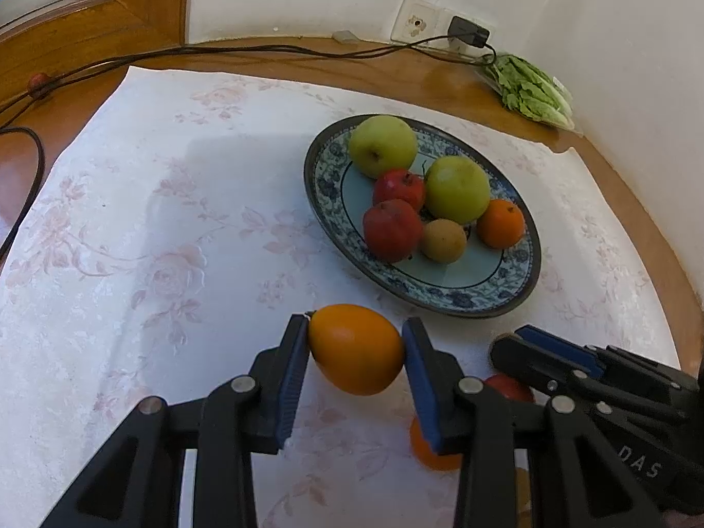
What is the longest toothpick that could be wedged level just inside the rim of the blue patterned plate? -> 16.5 centimetres
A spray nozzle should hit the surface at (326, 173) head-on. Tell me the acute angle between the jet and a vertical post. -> 27 deg
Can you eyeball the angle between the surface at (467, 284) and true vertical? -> 81 deg
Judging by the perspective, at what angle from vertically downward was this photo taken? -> 37 deg
